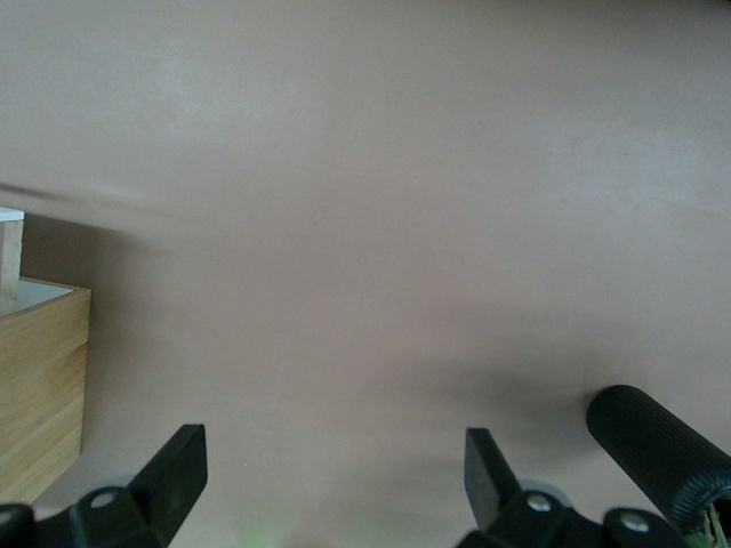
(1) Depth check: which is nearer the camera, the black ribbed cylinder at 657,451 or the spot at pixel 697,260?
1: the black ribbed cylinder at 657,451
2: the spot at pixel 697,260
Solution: 1
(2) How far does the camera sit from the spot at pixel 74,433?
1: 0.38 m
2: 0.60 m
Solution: 2
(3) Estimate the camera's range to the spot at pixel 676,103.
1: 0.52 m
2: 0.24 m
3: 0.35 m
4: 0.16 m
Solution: 1
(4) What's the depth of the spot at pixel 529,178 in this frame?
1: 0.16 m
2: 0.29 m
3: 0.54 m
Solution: 3
